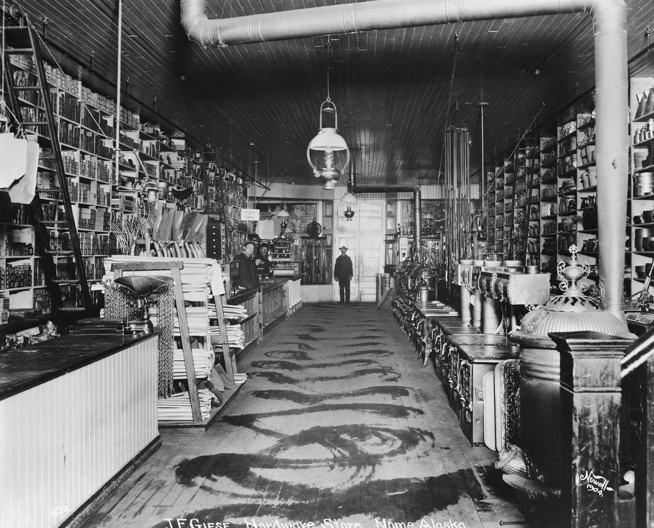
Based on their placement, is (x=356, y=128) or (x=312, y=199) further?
(x=312, y=199)

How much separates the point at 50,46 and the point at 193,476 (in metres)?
4.75

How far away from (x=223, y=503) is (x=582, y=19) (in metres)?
5.07

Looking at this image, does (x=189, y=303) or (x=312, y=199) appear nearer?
(x=189, y=303)

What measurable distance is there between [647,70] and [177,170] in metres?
7.42

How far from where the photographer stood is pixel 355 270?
16953 mm

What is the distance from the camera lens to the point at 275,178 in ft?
50.5

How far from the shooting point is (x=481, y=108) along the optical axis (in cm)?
801

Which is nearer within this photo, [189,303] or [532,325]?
[532,325]

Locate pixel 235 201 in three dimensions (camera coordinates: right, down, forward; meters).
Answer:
(-2.33, -1.60, 13.79)

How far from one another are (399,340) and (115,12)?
19.4 ft

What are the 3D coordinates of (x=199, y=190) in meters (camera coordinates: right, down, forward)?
(-2.61, -1.51, 11.11)

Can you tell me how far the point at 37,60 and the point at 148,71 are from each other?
167 centimetres

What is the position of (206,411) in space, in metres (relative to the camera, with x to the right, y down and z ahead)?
(-0.96, 1.17, 4.33)

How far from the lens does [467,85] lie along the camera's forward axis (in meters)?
6.98

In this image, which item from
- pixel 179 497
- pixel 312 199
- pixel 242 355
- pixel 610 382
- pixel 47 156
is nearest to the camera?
pixel 610 382

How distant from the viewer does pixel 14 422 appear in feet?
7.14

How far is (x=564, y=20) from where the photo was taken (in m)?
5.04

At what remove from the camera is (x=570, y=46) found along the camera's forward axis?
18.5 ft

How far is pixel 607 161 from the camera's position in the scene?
3.99m

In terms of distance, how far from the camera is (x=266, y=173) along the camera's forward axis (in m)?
14.4

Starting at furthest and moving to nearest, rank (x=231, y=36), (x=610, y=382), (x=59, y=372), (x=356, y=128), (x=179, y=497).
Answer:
(x=356, y=128) > (x=231, y=36) > (x=179, y=497) > (x=59, y=372) > (x=610, y=382)

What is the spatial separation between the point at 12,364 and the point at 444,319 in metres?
4.38
